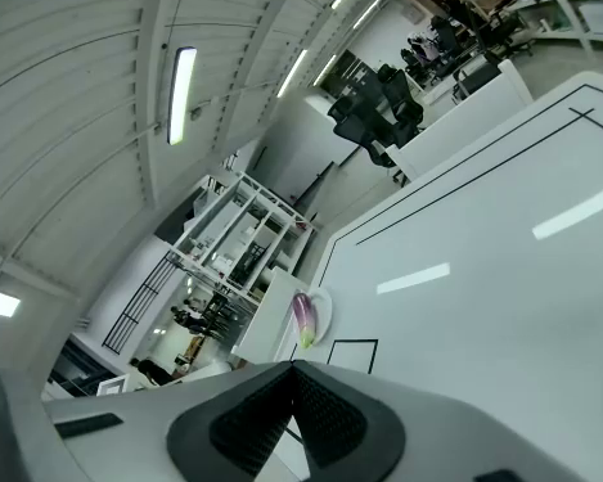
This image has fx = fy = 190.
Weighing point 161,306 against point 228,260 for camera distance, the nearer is point 228,260.
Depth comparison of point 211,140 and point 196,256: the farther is point 211,140.
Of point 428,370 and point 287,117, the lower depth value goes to point 428,370.
